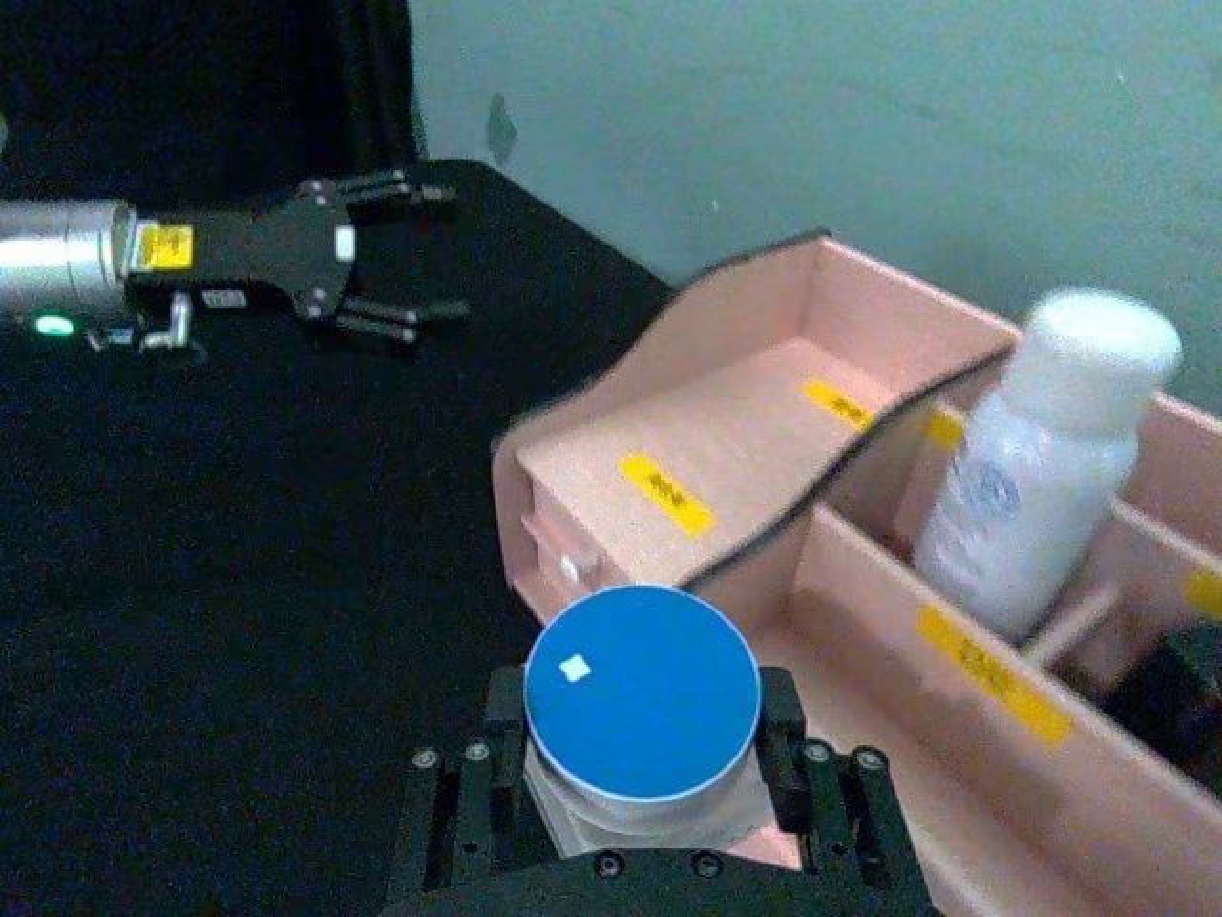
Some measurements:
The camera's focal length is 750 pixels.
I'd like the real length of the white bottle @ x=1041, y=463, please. roughly 10.2 cm
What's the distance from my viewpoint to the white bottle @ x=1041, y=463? roughly 20.2 cm
